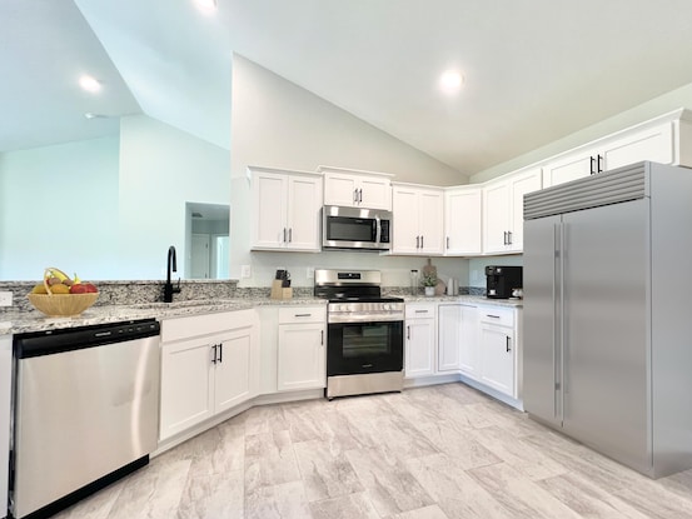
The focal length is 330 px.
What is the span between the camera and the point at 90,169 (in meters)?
5.97

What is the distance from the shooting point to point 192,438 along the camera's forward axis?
2.40 m

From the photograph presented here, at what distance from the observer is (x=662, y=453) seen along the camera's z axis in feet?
5.97

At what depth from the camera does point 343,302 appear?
3112mm

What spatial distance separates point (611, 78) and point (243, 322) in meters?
3.39

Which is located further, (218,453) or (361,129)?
(361,129)

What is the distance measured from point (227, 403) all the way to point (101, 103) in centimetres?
482

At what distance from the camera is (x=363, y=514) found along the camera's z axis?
1.57 metres

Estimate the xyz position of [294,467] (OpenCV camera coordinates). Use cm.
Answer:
(-31, 129, 200)

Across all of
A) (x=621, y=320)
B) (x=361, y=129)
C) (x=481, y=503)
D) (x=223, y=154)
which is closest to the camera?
(x=481, y=503)

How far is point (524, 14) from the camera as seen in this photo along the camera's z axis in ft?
7.14

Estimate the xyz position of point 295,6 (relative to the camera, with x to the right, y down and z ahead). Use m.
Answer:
(-0.39, -2.01, 2.71)

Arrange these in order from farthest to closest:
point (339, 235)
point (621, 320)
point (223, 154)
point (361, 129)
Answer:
point (223, 154) → point (361, 129) → point (339, 235) → point (621, 320)

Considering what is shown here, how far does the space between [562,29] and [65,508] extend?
401 centimetres

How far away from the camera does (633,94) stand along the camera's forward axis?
2427 millimetres

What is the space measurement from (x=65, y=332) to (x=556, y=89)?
3.69m

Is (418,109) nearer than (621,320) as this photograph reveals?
No

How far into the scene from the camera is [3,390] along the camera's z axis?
4.86 feet

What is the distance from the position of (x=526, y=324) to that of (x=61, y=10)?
5052mm

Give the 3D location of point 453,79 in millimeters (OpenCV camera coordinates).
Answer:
(965, -1596, 2935)

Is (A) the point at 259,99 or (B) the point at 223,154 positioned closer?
(A) the point at 259,99

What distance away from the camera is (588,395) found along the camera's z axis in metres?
2.13

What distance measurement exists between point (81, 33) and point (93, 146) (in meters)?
3.00
